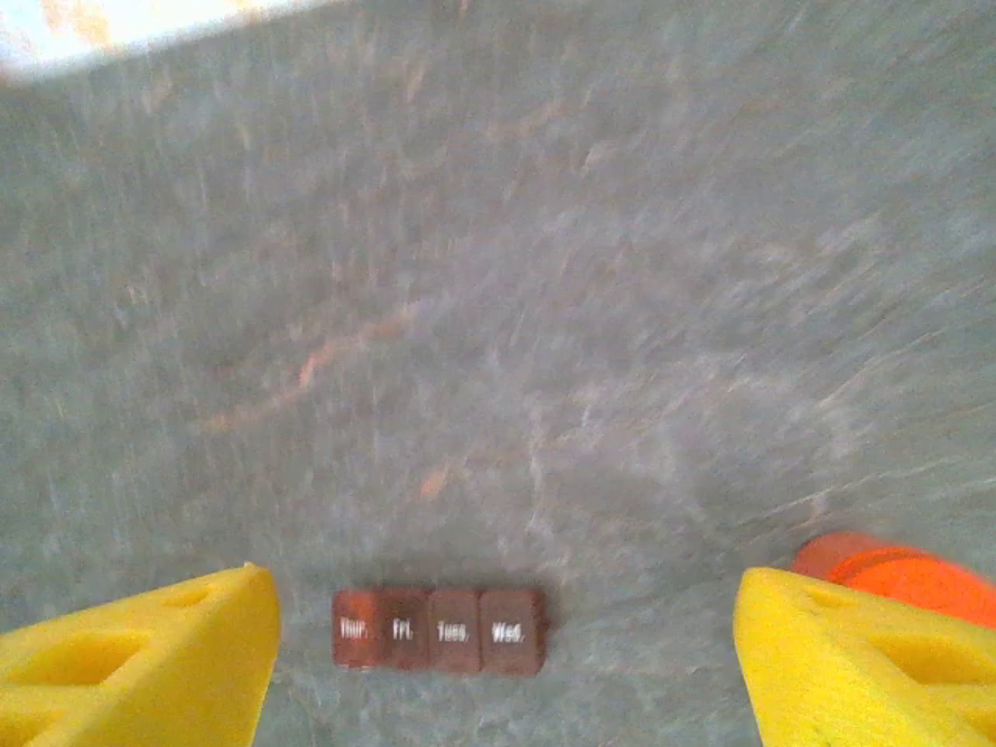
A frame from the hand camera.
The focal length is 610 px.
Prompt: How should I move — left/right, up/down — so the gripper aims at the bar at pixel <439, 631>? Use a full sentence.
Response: The alignment correction needed for the bar at pixel <439, 631> in the gripper's own frame is 3 centimetres left and 18 centimetres down.

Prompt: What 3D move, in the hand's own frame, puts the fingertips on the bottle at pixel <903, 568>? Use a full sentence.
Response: The TCP reaches the bottle at pixel <903, 568> after a tool-frame translation of 12 centimetres right, 6 centimetres down and 6 centimetres forward.

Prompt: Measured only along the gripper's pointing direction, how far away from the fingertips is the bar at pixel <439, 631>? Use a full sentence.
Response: Measured along the approach axis, the fingertips are short of the bar at pixel <439, 631> by 15 centimetres.

